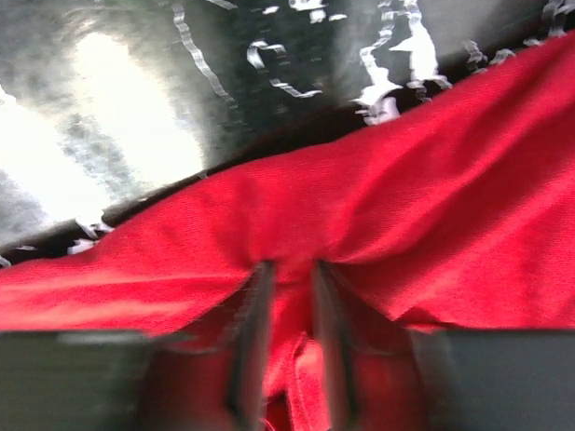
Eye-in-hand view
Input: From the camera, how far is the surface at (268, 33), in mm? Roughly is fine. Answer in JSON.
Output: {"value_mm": 96}
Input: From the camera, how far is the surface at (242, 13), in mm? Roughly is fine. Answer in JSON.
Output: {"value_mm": 92}
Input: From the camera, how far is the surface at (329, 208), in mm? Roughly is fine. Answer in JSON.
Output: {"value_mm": 118}
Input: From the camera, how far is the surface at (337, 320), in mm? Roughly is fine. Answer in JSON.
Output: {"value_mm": 99}
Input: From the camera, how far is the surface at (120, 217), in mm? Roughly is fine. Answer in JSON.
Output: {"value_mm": 129}
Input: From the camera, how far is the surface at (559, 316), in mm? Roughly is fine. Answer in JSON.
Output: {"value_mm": 127}
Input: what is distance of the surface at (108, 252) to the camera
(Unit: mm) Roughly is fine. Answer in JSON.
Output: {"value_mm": 124}
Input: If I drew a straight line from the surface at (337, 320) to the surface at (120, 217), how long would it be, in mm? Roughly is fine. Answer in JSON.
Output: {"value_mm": 83}
